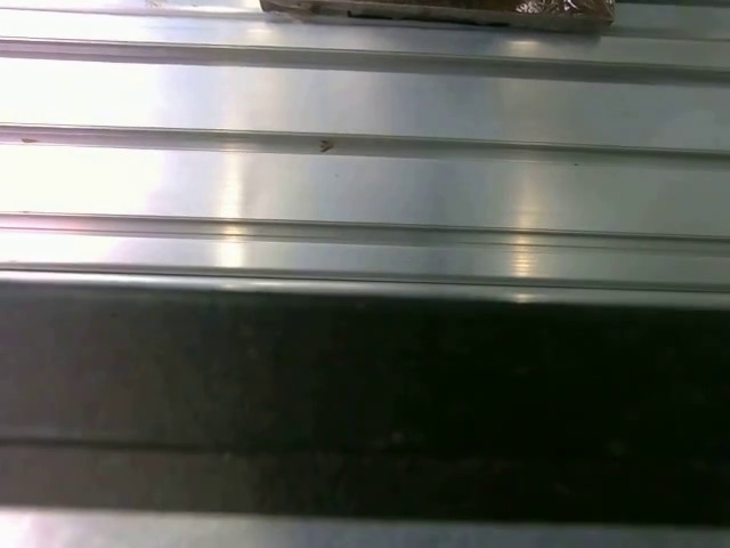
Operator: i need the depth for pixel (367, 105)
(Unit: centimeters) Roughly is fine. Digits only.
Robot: 20
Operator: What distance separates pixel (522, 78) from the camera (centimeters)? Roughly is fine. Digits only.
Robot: 21
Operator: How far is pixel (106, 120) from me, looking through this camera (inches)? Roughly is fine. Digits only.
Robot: 8
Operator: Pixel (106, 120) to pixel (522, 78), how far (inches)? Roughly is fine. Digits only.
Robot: 7
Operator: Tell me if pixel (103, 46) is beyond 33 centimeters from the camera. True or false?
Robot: false
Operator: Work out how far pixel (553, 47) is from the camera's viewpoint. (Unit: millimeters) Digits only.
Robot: 208
